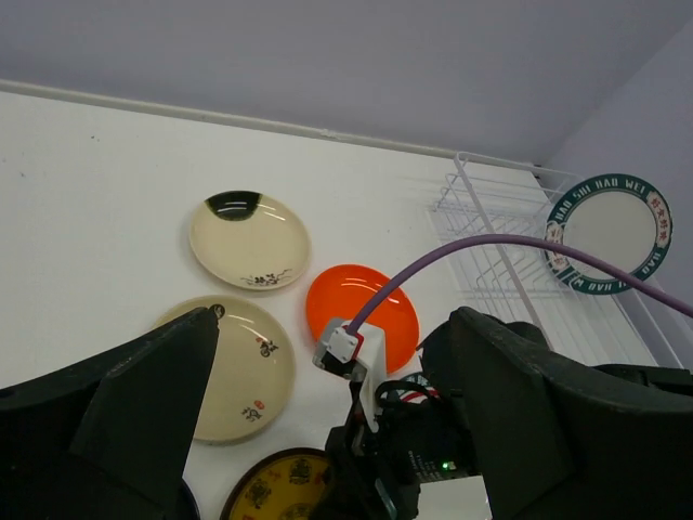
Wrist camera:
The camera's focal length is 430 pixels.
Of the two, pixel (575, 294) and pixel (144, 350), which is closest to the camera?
Pixel (144, 350).
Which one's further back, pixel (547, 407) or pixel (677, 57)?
Pixel (677, 57).
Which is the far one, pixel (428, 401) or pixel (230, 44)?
Pixel (230, 44).
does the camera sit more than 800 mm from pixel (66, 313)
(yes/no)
No.
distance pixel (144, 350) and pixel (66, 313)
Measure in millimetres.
~368 mm.
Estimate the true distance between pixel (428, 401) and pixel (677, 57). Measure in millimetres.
~845 mm.
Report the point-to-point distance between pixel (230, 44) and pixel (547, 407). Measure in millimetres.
~643 mm.
